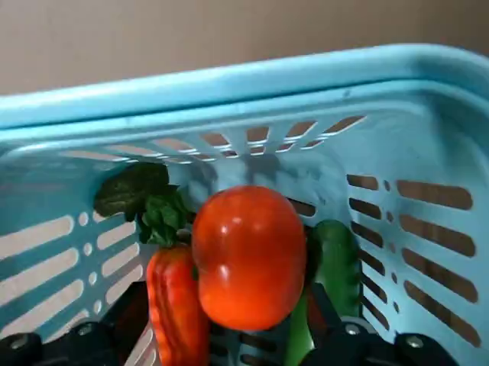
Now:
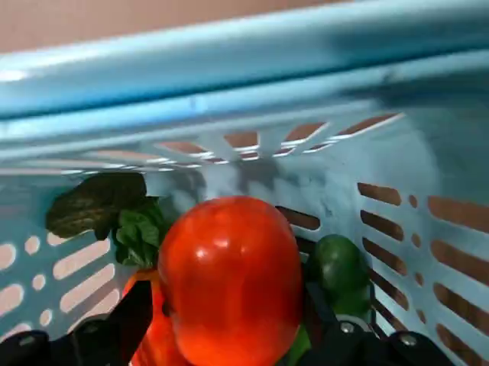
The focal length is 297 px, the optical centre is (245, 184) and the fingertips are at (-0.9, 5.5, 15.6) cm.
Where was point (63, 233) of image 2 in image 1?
[104, 213]
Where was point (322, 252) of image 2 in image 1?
[319, 234]
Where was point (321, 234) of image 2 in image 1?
[316, 220]
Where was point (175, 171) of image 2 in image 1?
[192, 165]
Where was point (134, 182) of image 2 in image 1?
[160, 172]
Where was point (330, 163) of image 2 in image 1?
[323, 158]
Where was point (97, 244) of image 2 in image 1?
[126, 225]
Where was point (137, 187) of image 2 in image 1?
[161, 176]
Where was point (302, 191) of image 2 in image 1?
[300, 182]
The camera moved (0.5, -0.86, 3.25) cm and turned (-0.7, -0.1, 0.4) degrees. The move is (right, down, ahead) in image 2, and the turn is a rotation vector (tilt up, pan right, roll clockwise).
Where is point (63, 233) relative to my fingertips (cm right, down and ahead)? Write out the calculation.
In image 1: (104, 213)
Lens distortion: small
Corrected for the turn = (104, 213) rotated by (0.7, 0.1, -0.4) degrees = (105, 210)
Parallax in x = 105 - 63 = 42 px
Pixels from centre = 105 - 245 = -140 px
Depth = (focal length * move right - pixels from centre * move ahead) / parallax = (297 * 0.5 - (-140) * 3.25) / 42 = (148.5 - (-455)) / 42 = 603.5 / 42 = 14.4 cm
Right of the camera = (x - centre x) * depth / focal length = (63 - 245) * 14.4 / 297 = -8.8 cm
Down from the camera = (y - centre y) * depth / focal length = (233 - 184) * 14.4 / 297 = 2.4 cm
Offset = (right, down, depth) - fingertips = (-8.8, 2.4, 14.4) - (-0.9, 5.5, 15.6) = (-7.9, -3.1, -1.2) cm
Between the fingers? no
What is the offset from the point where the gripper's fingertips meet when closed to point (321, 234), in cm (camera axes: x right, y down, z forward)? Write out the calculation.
In image 1: (316, 220)
Lens distortion: small
Corrected for the turn = (316, 220) rotated by (0.7, 0.1, -0.4) degrees = (317, 216)
Parallax in y = 216 - 234 = -18 px
Pixels from centre = 216 - 184 = 32 px
Depth = (focal length * move down - pixels from centre * move ahead) / parallax = (297 * (-0.86) - 32 * 3.25) / (-18) = (-255.42 - 104) / (-18) = -359.42 / (-18) = 20.0 cm
Right of the camera = (x - centre x) * depth / focal length = (321 - 245) * 20.0 / 297 = 5.1 cm
Down from the camera = (y - centre y) * depth / focal length = (234 - 184) * 20.0 / 297 = 3.4 cm
Offset = (right, down, depth) - fingertips = (5.1, 3.4, 20.0) - (-0.9, 5.5, 15.6) = (6.0, -2.1, 4.4) cm
Between the fingers? no
